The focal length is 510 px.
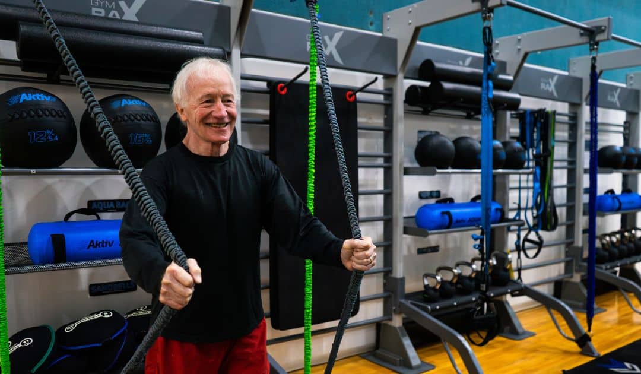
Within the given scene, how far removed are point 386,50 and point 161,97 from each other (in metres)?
1.53

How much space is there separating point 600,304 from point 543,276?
2.08ft

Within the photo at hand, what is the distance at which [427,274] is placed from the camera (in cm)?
359

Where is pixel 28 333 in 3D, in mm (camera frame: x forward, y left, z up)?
(2232, 1284, -645)

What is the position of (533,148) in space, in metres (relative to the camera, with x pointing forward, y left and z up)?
(4.23, -1.77, 0.32)

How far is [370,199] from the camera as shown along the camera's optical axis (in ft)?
12.0

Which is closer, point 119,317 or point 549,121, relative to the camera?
point 119,317

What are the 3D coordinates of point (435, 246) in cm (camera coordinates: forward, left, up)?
(406, -92, -47)

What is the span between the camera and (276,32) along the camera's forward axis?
302 centimetres

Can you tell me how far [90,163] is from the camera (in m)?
2.61

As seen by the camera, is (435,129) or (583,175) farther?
(583,175)

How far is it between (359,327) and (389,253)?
57cm

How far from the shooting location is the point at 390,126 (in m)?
3.55

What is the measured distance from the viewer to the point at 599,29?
11.9ft

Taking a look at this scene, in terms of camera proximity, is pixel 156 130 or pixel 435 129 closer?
pixel 156 130

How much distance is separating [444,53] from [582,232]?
2.61 meters

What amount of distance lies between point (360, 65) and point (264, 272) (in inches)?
58.3

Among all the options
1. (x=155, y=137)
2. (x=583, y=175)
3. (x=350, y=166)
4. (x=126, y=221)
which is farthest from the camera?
(x=583, y=175)

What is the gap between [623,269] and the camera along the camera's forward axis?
553cm

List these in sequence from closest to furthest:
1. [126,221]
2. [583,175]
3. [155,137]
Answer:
[126,221]
[155,137]
[583,175]

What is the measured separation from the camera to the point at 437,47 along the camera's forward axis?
12.7 feet

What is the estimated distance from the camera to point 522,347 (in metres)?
3.79

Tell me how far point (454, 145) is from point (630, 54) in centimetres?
234
